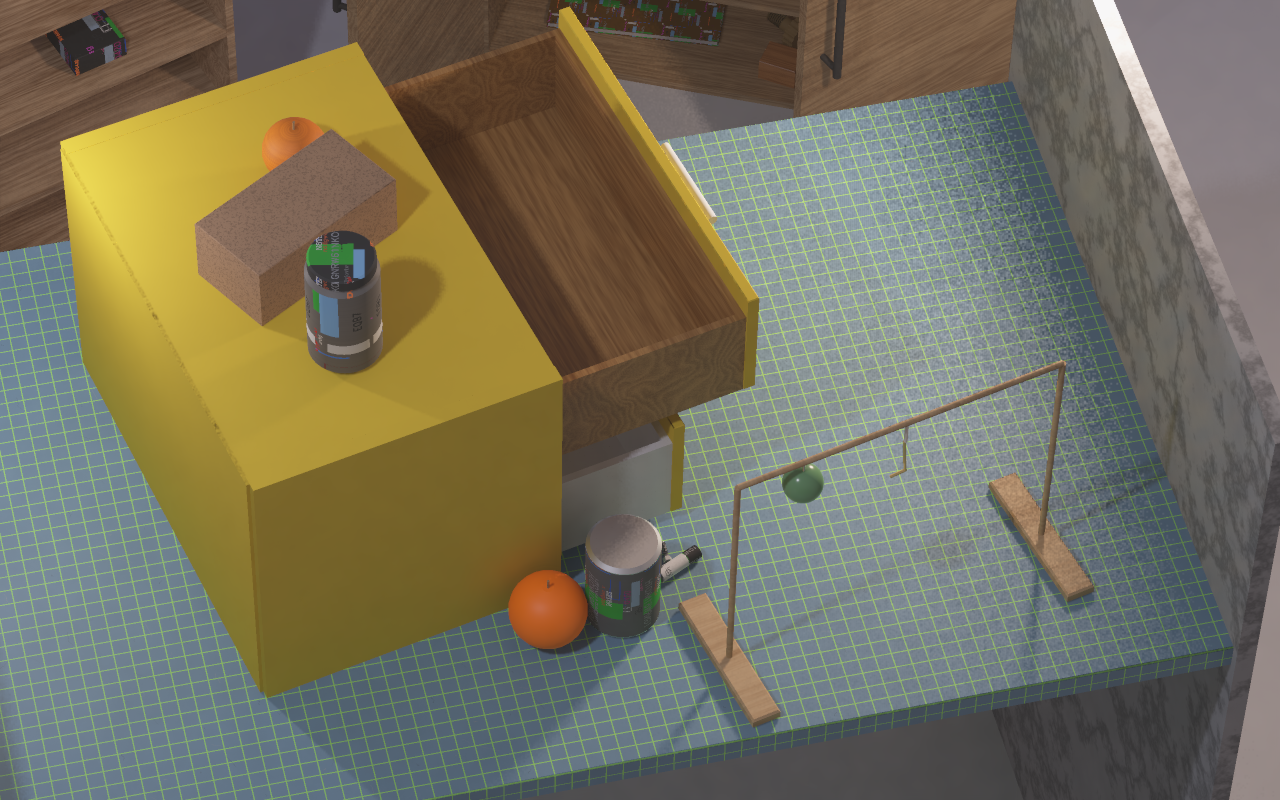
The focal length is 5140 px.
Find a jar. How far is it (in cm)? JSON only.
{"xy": [343, 302], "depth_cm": 472.9}
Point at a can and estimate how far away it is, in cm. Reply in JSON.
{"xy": [623, 575], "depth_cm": 494.6}
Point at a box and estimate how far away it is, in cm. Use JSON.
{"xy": [288, 220], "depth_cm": 483.7}
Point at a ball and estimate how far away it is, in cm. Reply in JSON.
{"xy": [803, 484], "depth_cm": 482.4}
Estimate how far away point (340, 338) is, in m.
4.769
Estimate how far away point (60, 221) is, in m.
6.406
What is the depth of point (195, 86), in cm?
636.7
